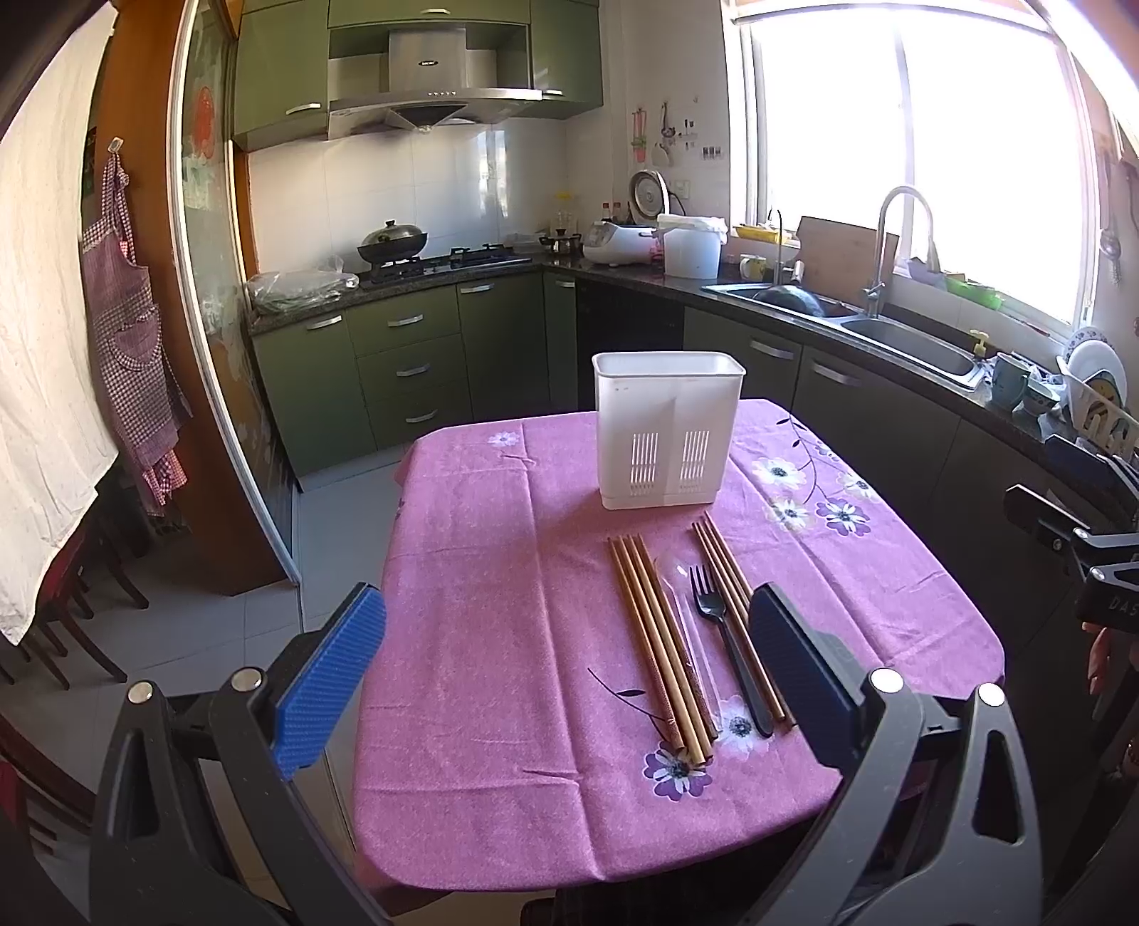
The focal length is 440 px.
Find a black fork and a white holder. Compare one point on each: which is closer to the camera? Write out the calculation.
Black fork: at (726, 642), depth ≈ 32.0 cm
White holder: at (669, 428), depth ≈ 41.5 cm
Compare the depths: 32.0 < 41.5
Answer: black fork
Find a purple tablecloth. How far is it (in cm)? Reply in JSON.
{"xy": [512, 570], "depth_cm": 40.2}
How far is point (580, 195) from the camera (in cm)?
206.4
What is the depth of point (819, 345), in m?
0.816
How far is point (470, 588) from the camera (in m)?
0.385
